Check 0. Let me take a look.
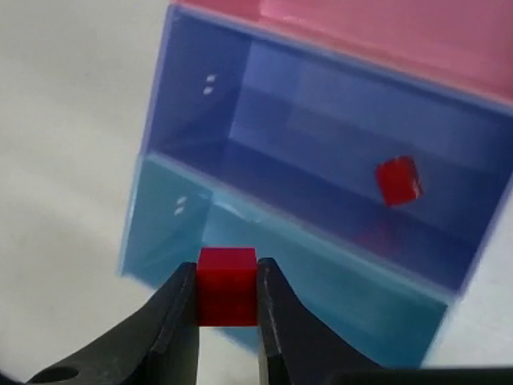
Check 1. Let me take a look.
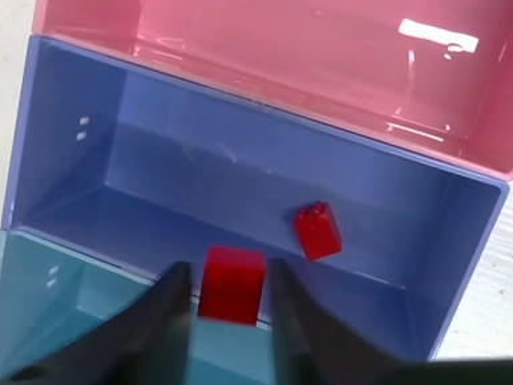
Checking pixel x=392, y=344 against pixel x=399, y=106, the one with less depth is pixel x=392, y=344.
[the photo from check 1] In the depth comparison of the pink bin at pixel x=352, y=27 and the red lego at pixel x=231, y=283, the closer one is the red lego.
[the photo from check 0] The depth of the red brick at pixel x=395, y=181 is 10.3 inches.
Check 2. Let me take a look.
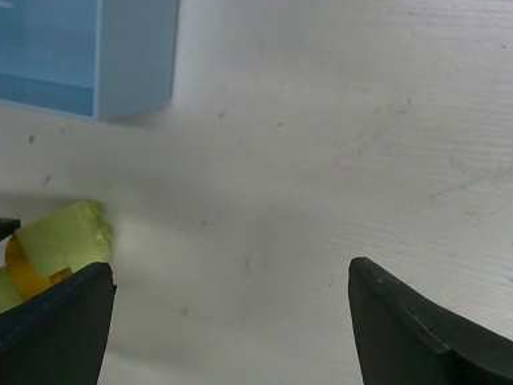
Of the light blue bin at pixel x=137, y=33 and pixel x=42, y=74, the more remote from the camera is pixel x=42, y=74.
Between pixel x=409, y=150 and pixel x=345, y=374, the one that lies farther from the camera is pixel x=345, y=374.
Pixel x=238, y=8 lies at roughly 10.5 inches from the camera.
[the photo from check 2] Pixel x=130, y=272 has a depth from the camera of 12.9 inches.
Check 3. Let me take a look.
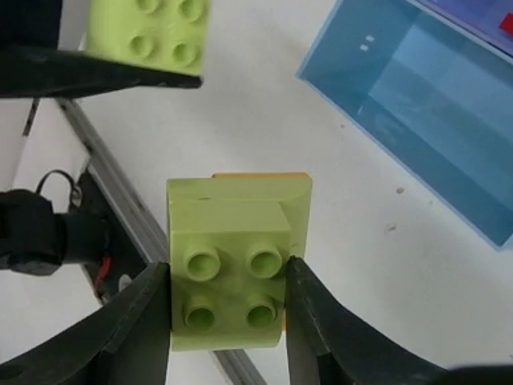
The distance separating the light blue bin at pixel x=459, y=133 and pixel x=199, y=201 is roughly 9.3 inches.
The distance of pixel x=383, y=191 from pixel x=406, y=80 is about 3.1 inches.
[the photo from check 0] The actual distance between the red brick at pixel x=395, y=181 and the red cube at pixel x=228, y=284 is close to 6.2 inches.
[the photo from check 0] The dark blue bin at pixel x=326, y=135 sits 11.5 inches from the camera.
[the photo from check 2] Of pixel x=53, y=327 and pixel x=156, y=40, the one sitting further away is pixel x=156, y=40.
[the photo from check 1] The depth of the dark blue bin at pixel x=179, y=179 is 10.1 inches.
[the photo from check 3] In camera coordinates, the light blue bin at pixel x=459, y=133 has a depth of 13.2 inches.
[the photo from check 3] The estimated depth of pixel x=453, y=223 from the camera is 13.3 inches.
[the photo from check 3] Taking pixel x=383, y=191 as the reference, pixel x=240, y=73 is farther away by 4.5 inches.
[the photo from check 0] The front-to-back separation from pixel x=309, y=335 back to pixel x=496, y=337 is 7.0 inches.
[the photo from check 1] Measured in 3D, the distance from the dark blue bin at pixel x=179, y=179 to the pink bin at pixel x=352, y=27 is 4.2 inches.
